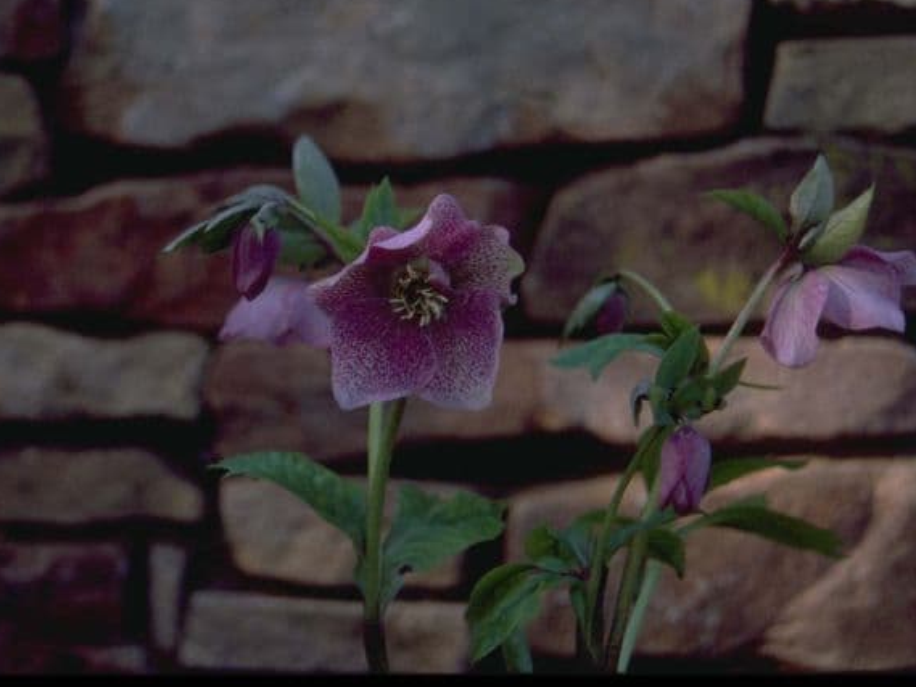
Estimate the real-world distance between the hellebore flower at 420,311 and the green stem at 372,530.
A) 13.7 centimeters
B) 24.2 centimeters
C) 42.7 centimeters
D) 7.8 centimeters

D

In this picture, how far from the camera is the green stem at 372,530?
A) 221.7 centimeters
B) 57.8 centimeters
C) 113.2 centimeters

B

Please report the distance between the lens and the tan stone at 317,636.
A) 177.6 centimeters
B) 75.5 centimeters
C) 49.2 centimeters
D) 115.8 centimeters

B

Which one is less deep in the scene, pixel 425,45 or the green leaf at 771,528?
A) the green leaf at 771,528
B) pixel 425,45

A

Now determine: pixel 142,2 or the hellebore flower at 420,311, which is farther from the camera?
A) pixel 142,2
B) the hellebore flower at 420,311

A

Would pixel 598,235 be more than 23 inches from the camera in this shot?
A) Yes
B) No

A

